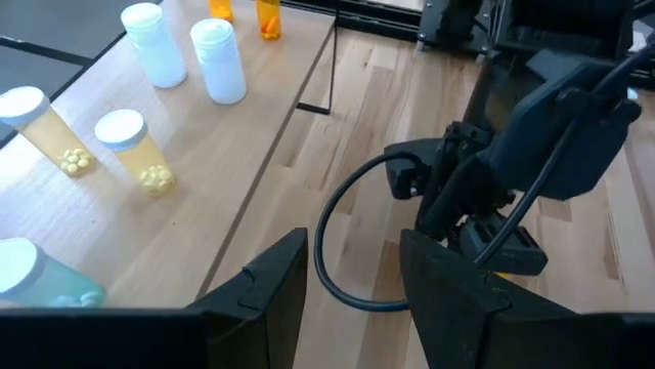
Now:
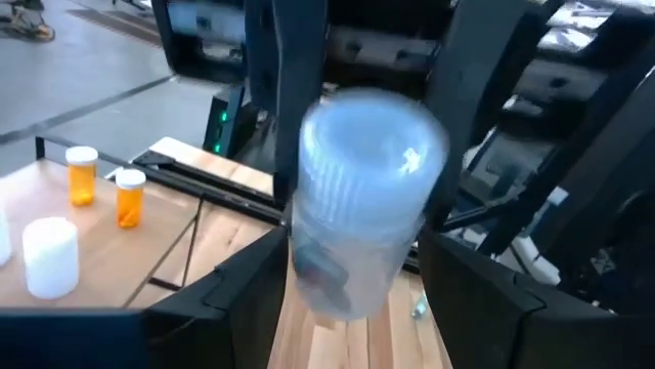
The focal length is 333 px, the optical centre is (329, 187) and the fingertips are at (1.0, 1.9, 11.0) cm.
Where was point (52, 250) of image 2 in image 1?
[218, 50]
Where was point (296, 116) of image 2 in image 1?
out of view
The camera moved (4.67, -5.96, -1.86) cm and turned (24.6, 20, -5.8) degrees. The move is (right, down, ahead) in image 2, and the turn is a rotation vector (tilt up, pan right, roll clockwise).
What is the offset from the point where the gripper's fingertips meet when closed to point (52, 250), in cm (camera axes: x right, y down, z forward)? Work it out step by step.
In image 1: (218, 50)
Lens distortion: small
Corrected for the turn = (218, 50) rotated by (-24.6, -20, 5.8) degrees = (93, 173)
Disparity in y = 173 - 250 = -77 px
Pixels from centre = 173 - 187 = -14 px
Depth = (focal length * move down - pixels from centre * move ahead) / disparity = (333 * (-5.96) - (-14) * (-1.86)) / (-77) = (-1984.68 - 26.04) / (-77) = -2010.72 / (-77) = 26.1 cm
Right of the camera ~ -22.1 cm
Down from the camera ~ 5.0 cm
From the fingertips = (right, down, depth) - fingertips = (-22.1, 5.0, 26.1) - (1.0, 1.9, 11.0) = (-23.1, 3.1, 15.1) cm
Between the fingers? no
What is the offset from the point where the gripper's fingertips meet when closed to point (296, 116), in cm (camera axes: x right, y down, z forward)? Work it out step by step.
In image 1: out of view, so can't triangulate
Depth by eye ~ 10.1 cm
Right of the camera = (x - centre x) * depth / focal length = (296 - 329) * 10.1 / 333 = -1.0 cm
Down from the camera = (y - centre y) * depth / focal length = (116 - 187) * 10.1 / 333 = -2.2 cm
From the fingertips = (right, down, depth) - fingertips = (-1.0, -2.2, 10.1) - (1.0, 1.9, 11.0) = (-2.0, -4.1, -0.9) cm
Between the fingers? no
